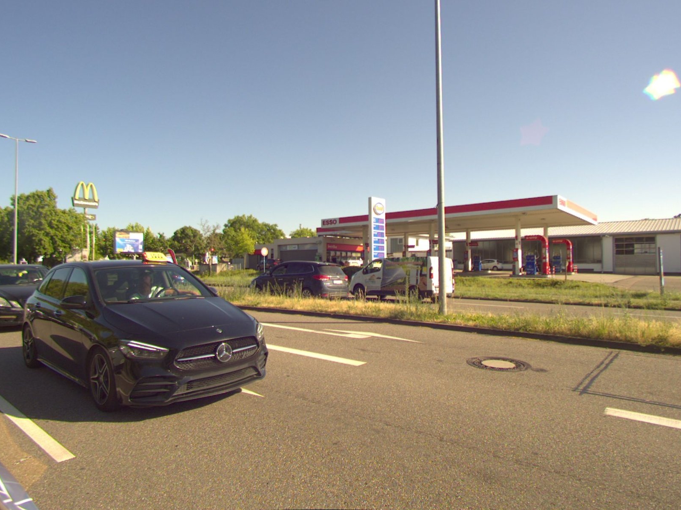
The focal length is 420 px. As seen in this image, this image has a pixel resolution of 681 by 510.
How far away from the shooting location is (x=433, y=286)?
1724cm

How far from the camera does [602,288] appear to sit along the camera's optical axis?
26.1 m

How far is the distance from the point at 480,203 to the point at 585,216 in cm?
1148

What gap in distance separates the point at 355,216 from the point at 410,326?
33.9 m

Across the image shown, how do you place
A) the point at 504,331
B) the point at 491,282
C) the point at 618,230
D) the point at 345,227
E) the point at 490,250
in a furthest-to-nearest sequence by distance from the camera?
the point at 490,250, the point at 618,230, the point at 345,227, the point at 491,282, the point at 504,331

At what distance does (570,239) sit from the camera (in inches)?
2038

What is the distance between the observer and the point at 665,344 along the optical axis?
22.5 feet

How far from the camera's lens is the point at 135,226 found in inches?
2748

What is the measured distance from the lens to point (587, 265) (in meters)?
50.6

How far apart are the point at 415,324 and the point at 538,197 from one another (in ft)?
87.6

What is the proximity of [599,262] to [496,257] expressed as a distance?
11.6 m

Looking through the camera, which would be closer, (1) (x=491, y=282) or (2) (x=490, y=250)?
(1) (x=491, y=282)

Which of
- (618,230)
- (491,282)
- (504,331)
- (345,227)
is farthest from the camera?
(618,230)

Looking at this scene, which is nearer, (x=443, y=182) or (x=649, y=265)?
(x=443, y=182)

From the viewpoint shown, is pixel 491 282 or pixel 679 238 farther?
pixel 679 238

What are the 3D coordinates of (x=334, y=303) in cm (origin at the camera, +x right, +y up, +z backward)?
(-16, -130, -1166)

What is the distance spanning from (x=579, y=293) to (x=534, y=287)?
5.40 metres

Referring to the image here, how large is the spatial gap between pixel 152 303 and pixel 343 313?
650 centimetres

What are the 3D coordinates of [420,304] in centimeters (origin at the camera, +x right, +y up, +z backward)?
(188, -115, -1012)

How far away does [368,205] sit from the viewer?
3132 cm

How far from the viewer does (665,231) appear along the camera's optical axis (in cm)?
4592

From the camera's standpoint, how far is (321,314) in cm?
1117

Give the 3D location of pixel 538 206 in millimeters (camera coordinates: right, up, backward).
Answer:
(14705, 3491, -32094)
